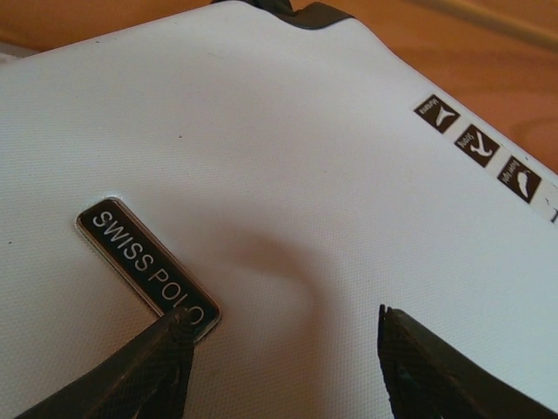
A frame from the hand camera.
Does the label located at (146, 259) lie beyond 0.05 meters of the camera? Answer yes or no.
Yes

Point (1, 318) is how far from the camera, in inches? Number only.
4.0

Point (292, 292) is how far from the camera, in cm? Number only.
13.0

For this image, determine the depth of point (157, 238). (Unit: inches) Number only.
5.0

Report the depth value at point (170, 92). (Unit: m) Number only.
0.166

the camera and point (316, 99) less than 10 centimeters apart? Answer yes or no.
No

